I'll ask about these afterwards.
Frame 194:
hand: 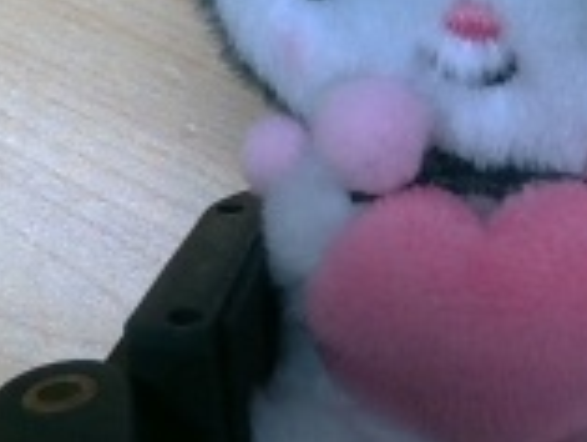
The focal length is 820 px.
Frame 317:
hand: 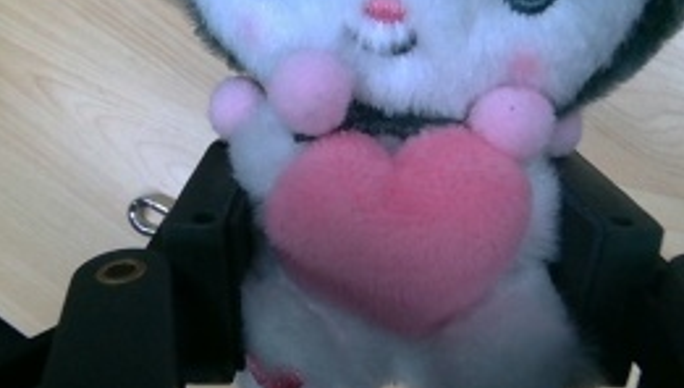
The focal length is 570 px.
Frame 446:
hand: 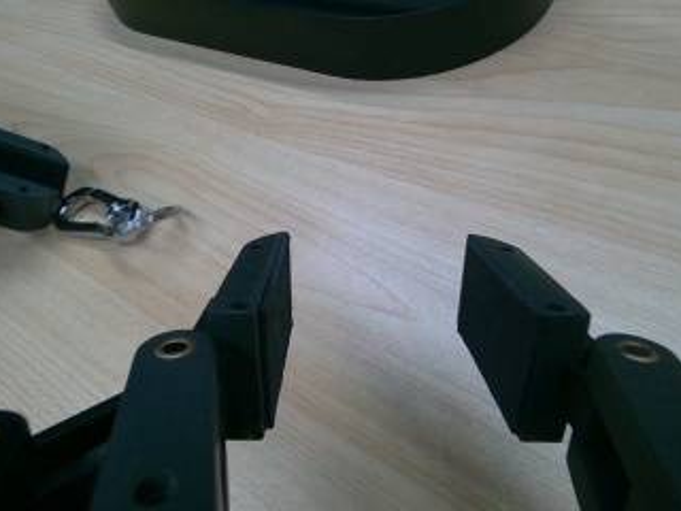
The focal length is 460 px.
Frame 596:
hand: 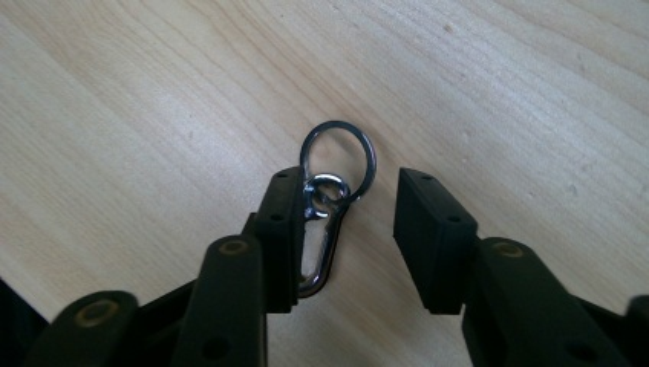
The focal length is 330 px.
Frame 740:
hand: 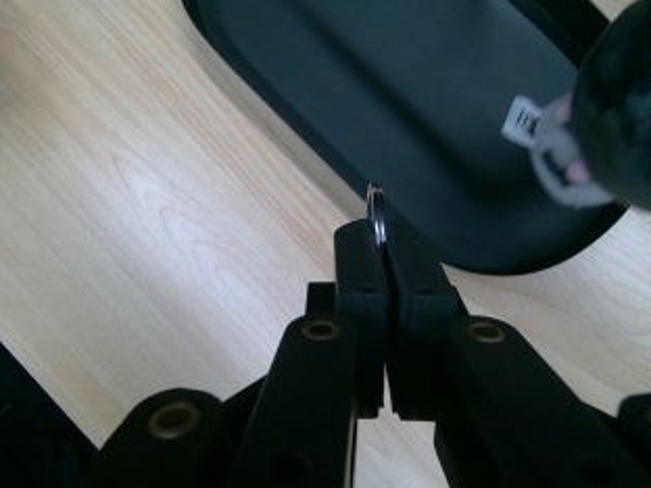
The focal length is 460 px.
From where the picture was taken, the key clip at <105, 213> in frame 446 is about 19.9 centimeters away.
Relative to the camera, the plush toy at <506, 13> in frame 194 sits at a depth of 6.9 centimeters.
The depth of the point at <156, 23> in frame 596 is 12.9 centimeters.
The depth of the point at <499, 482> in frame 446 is 11.5 centimeters.
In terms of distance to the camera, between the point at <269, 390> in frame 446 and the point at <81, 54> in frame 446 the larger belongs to the point at <81, 54> in frame 446.
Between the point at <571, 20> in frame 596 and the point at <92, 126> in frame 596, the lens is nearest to the point at <571, 20> in frame 596.
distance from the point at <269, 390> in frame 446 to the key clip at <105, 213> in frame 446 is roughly 15.6 centimeters
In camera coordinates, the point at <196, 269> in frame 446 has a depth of 17.2 centimeters.
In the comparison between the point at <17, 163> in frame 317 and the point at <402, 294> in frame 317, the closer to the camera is the point at <402, 294> in frame 317.
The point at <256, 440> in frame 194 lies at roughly 8.0 centimeters from the camera.
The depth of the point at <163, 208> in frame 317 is 31.1 centimeters.
